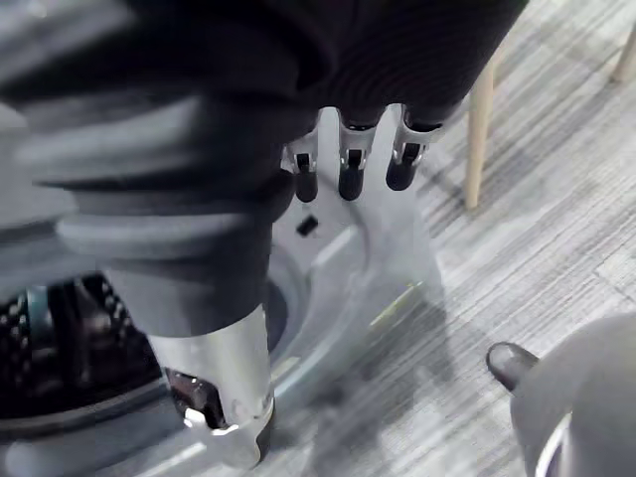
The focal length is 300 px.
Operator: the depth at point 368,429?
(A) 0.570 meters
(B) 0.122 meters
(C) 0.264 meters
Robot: (A)
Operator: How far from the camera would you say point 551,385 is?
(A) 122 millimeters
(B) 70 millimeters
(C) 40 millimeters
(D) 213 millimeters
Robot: (D)
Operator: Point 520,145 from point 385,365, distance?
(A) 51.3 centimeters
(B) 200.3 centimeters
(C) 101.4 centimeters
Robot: (A)
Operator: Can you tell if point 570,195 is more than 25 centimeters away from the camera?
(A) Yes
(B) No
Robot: (A)
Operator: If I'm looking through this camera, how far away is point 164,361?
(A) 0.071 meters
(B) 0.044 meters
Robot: (A)
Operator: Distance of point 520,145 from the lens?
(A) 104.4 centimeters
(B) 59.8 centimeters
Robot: (B)
